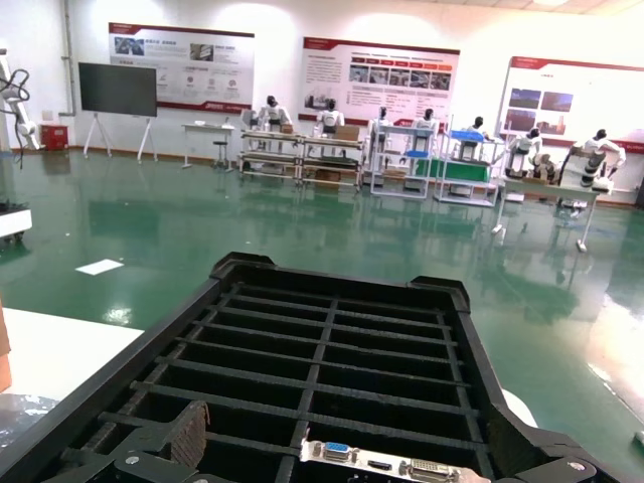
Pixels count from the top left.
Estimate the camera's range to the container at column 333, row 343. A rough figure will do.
approximately 0.4 m
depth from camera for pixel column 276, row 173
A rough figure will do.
approximately 6.4 m
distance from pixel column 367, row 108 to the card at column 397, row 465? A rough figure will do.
approximately 6.7 m
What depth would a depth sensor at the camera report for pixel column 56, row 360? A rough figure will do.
approximately 0.6 m
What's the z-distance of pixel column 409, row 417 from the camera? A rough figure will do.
approximately 0.3 m
